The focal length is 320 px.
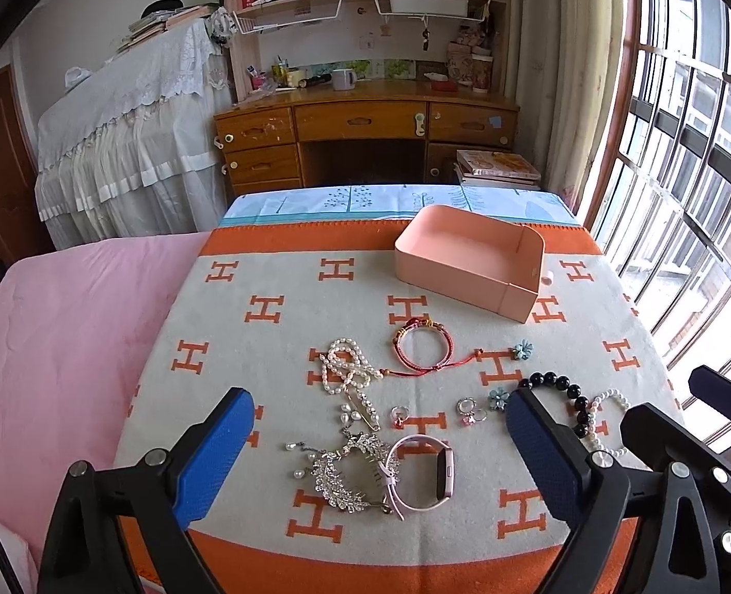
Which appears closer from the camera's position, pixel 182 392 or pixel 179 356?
pixel 182 392

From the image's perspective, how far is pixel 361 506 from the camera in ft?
0.70

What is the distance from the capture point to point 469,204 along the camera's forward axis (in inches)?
20.43

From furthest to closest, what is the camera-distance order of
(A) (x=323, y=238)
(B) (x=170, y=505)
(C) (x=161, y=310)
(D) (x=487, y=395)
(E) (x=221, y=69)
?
1. (E) (x=221, y=69)
2. (C) (x=161, y=310)
3. (A) (x=323, y=238)
4. (D) (x=487, y=395)
5. (B) (x=170, y=505)

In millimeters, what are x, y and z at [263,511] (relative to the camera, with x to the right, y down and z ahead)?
(-88, 181, 214)

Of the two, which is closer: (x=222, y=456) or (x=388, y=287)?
(x=222, y=456)

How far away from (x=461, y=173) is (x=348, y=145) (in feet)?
2.26

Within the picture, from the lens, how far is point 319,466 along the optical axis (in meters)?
0.23

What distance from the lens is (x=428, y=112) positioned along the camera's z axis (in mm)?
978

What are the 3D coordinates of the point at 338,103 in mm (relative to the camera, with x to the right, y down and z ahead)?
(-103, -696, 988)

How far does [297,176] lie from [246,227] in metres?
0.81

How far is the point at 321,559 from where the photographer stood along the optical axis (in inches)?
7.29

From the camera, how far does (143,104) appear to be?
93.8 cm

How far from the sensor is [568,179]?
67.3cm

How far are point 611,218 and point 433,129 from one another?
710 mm

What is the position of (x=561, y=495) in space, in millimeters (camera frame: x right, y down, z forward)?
(53, 54, 61)

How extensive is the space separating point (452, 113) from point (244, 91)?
96.3 centimetres

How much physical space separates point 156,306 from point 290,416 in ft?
1.57

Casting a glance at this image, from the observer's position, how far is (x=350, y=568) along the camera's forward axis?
179 millimetres

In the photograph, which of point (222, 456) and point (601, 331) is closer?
point (222, 456)

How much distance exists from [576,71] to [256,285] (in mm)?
863

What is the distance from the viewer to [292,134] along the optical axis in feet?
3.56

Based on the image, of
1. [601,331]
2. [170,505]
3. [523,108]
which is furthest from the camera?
[523,108]
